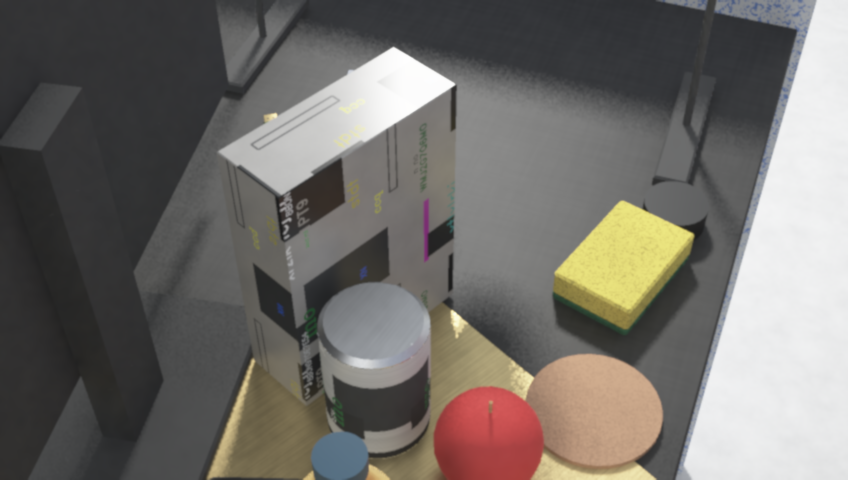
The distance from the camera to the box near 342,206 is 724 mm.
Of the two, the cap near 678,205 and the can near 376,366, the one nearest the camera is the can.
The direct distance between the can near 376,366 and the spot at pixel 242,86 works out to 450 mm.
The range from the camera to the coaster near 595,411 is 812 mm.
